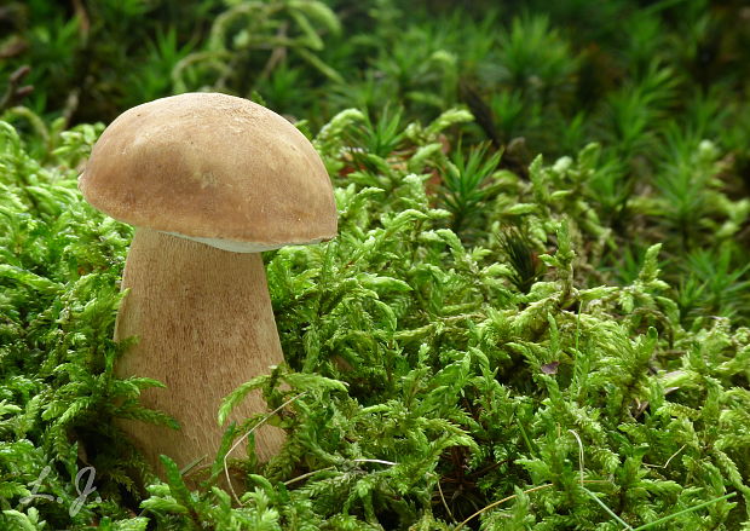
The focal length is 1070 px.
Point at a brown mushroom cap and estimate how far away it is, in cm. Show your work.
Pixel: (212, 173)
Edge pixels: (93, 151), (333, 197)
Size in pixels = √((333 − 93)² + (197 − 151)²) = 244 px
Real size ≈ 6.6 cm
Depth = focal length × real size ÷ size in pixels = 1070 × 6.6 ÷ 244 = 28.9 cm
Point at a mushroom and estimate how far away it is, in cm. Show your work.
Pixel: (202, 253)
Edge pixels: (188, 463), (213, 93)
Size in pixels = √((213 − 188)² + (463 − 93)²) = 371 px
Real size ≈ 10.6 cm
Depth = focal length × real size ÷ size in pixels = 1070 × 10.6 ÷ 371 = 30.6 cm
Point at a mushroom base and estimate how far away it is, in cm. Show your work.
Pixel: (195, 342)
Edge pixels: (183, 238), (207, 463)
Size in pixels = √((207 − 183)² + (463 − 238)²) = 226 px
Real size ≈ 6.8 cm
Depth = focal length × real size ÷ size in pixels = 1070 × 6.8 ÷ 226 = 32.2 cm
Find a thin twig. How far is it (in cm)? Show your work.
Pixel: (247, 436)
Edge pixels: (226, 482), (304, 391)
Size in pixels = √((304 − 226)² + (482 − 391)²) = 120 px
Real size ≈ 3.6 cm
Depth = focal length × real size ÷ size in pixels = 1070 × 3.6 ÷ 120 = 32.1 cm
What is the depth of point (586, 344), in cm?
37.2
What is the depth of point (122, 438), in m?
0.327
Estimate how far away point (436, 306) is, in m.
0.382
